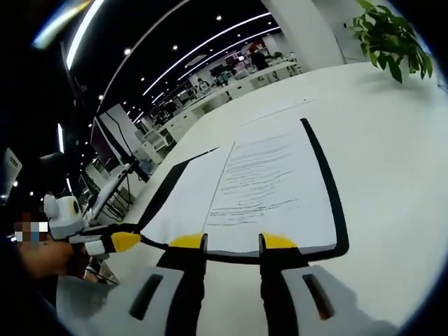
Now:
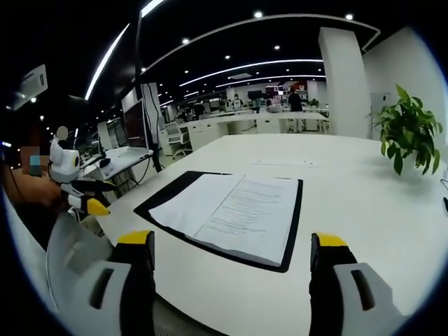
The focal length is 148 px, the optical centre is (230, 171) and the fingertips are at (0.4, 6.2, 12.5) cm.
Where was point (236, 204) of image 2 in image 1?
[237, 179]
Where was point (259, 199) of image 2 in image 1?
[264, 159]
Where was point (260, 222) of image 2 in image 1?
[279, 189]
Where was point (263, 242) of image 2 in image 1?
[297, 218]
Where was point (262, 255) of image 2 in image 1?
[303, 241]
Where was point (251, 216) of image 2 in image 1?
[263, 186]
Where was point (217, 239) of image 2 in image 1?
[225, 239]
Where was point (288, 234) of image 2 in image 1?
[326, 189]
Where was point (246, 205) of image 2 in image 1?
[249, 174]
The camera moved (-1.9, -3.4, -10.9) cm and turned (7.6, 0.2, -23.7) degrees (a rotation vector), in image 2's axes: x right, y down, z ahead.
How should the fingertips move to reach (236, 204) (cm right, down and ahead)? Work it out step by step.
Same point in image 1: (237, 179)
Lens distortion: small
Without the rotation = (237, 179) rotated by (-7.6, -0.2, 23.7) degrees = (229, 200)
Shift in x = 229 - 236 = -7 px, too small to triangulate
Depth ≈ 37.3 cm
Right of the camera ≈ 1.8 cm
Down from the camera ≈ 8.5 cm
Offset = (right, down, depth) - fingertips = (1.8, 8.5, 37.3) - (0.4, 6.2, 12.5) = (1.4, 2.3, 24.8) cm
Is that point where the fingertips would close? no
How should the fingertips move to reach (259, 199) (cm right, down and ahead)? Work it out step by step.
Same point in image 1: (264, 159)
Lens distortion: small
Without the rotation = (264, 159) rotated by (-7.6, -0.2, 23.7) degrees = (262, 193)
Shift in y = 193 - 199 = -6 px, too small to triangulate
Depth ≈ 37.7 cm
Right of the camera ≈ 7.6 cm
Down from the camera ≈ 7.2 cm
Offset = (right, down, depth) - fingertips = (7.6, 7.2, 37.7) - (0.4, 6.2, 12.5) = (7.2, 1.0, 25.2) cm
Is that point where the fingertips would close? no
